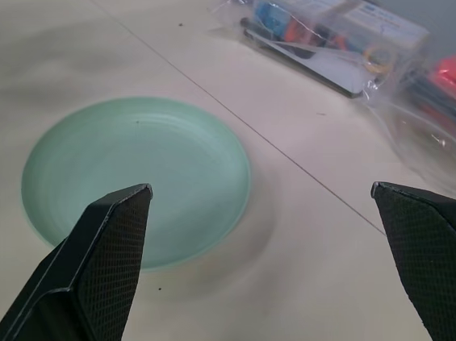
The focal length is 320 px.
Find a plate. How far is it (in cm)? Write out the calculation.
Position in the image: (135, 176)
Opposite edges: (31, 152), (245, 206)
Span in pixels = √((245 − 31)² + (206 − 152)²) = 221 px
Physical span ≈ 18.8 cm
Distance = focal length × physical span / span in pixels = 320 × 18.8 / 221 = 27.2 cm
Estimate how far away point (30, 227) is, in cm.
24.4
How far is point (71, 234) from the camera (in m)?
0.07
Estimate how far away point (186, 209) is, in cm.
27.7
